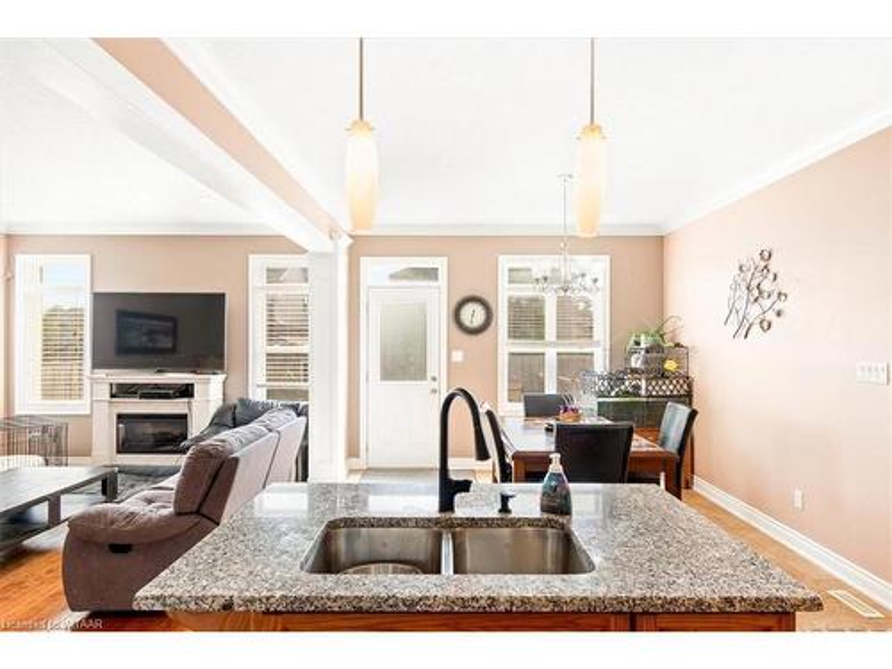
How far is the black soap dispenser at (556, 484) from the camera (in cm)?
154.2
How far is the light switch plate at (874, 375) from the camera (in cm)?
304.3
